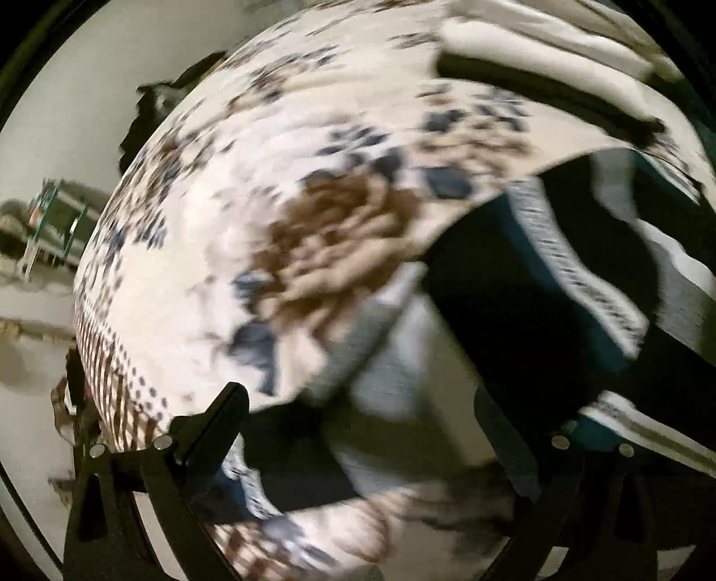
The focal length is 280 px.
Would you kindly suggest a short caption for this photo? Gripper over a striped garment on floral fabric
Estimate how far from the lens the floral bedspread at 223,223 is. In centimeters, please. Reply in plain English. Roughly 25.2 centimetres from the viewpoint.
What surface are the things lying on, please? They are lying on a cream cloth printed with brown and blue flowers, which looks like a bedspread.
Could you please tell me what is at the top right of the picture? A stack of folded fabric items
